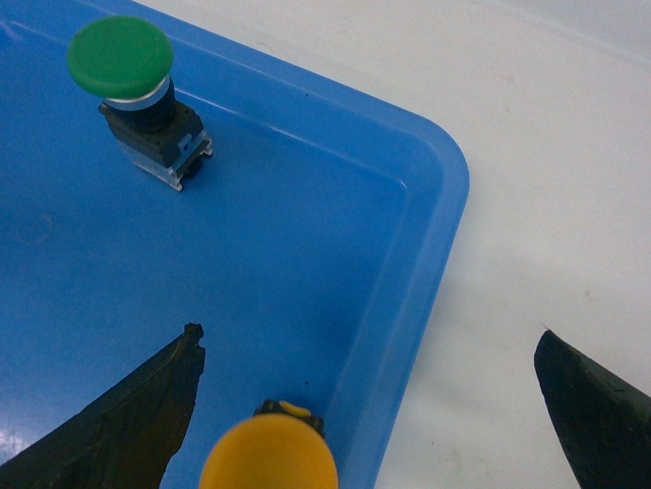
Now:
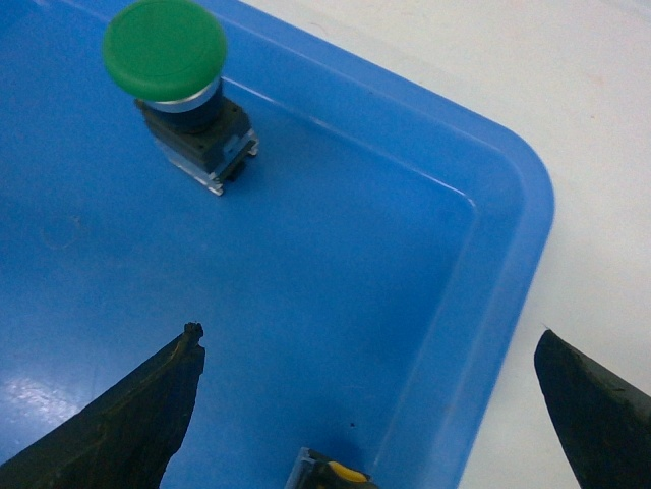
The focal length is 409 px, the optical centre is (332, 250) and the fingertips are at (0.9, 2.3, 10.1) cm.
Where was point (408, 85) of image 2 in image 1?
[339, 86]
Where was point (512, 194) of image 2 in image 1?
[433, 173]
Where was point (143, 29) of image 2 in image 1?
[102, 40]
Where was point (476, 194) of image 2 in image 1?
[405, 176]
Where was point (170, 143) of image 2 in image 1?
[131, 143]
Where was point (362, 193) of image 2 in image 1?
[307, 183]
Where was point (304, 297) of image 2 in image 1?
[261, 279]
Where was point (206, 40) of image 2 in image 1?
[155, 47]
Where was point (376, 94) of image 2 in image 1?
[312, 95]
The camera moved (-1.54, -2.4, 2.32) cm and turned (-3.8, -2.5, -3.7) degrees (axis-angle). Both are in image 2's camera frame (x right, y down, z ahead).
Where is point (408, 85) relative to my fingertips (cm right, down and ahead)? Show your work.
Same point in image 1: (339, 86)
Lens distortion: small
Without the rotation = (339, 86) rotated by (3.8, 2.5, 3.7) degrees = (369, 55)
Parallax in x = 369 - 408 = -39 px
Pixels from centre = 369 - 332 = 37 px
Depth = (focal length * move right - pixels from centre * move ahead) / parallax = (409 * (-1.54) - 37 * 2.32) / (-39) = (-629.86 - 85.84) / (-39) = -715.7 / (-39) = 18.4 cm
Right of the camera = (x - centre x) * depth / focal length = (408 - 332) * 18.4 / 409 = 3.4 cm
Down from the camera = (y - centre y) * depth / focal length = (85 - 250) * 18.4 / 409 = -7.4 cm
From the fingertips = (right, down, depth) - fingertips = (3.4, -7.4, 18.4) - (0.9, 2.3, 10.1) = (2.5, -9.7, 8.3) cm
Between the fingers? no
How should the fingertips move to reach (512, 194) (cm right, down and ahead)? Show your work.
Same point in image 1: (433, 173)
Lens distortion: small
Without the rotation = (433, 173) rotated by (3.8, 2.5, 3.7) degrees = (460, 151)
Parallax in x = 460 - 512 = -52 px
Pixels from centre = 460 - 332 = 128 px
Depth = (focal length * move right - pixels from centre * move ahead) / parallax = (409 * (-1.54) - 128 * 2.32) / (-52) = (-629.86 - 296.96) / (-52) = -926.82 / (-52) = 17.8 cm
Right of the camera = (x - centre x) * depth / focal length = (512 - 332) * 17.8 / 409 = 7.8 cm
Down from the camera = (y - centre y) * depth / focal length = (194 - 250) * 17.8 / 409 = -2.4 cm
From the fingertips = (right, down, depth) - fingertips = (7.8, -2.4, 17.8) - (0.9, 2.3, 10.1) = (6.9, -4.7, 7.7) cm
Between the fingers? no
